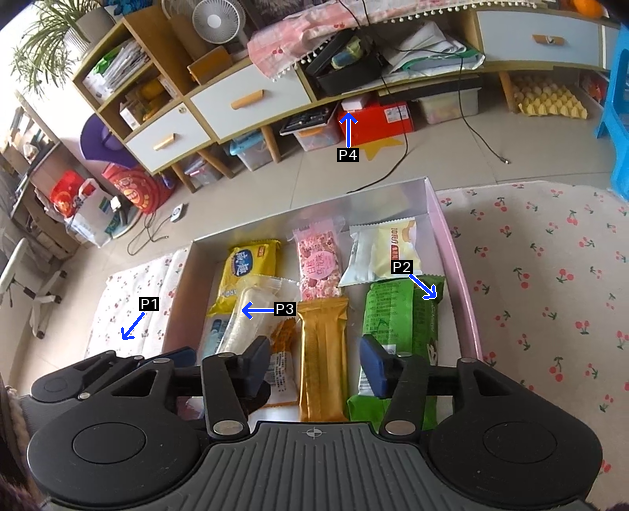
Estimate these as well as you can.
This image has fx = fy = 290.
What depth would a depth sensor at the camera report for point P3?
~232 mm
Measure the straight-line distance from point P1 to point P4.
~840 mm
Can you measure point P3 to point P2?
~147 mm
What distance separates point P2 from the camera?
~189 mm
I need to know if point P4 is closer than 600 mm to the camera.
no
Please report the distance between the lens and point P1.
~346 mm
